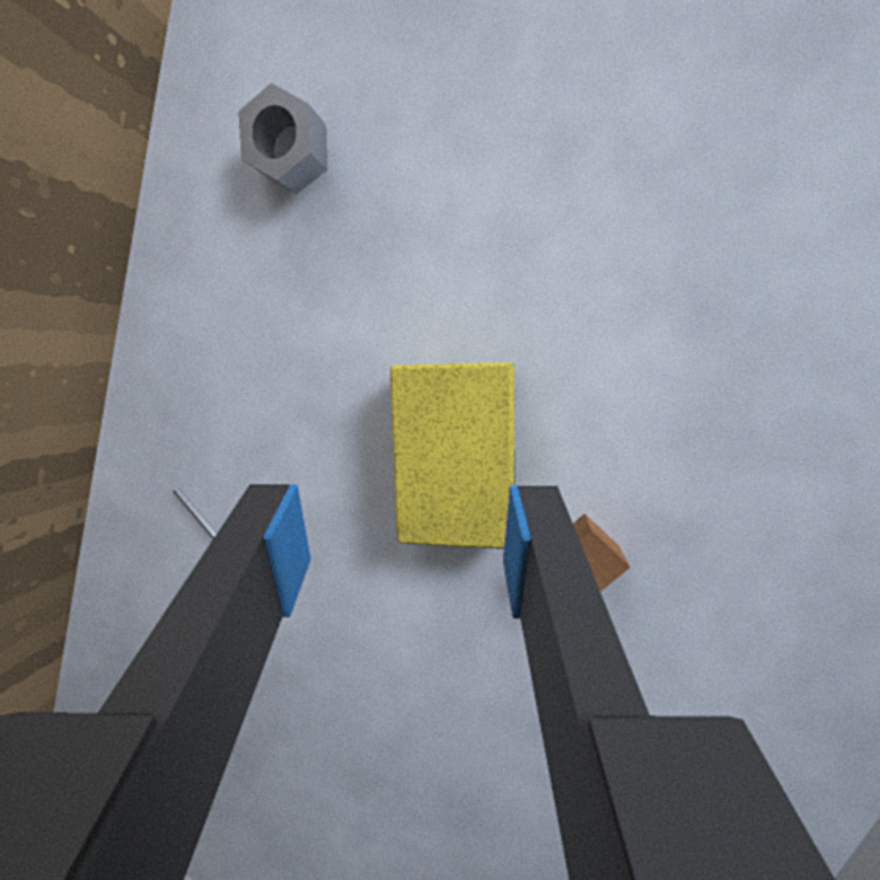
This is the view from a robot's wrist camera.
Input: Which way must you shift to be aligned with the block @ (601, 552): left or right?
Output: right
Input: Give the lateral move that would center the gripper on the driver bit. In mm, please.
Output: left by 152 mm
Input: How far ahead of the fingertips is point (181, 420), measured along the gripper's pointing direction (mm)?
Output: about 168 mm
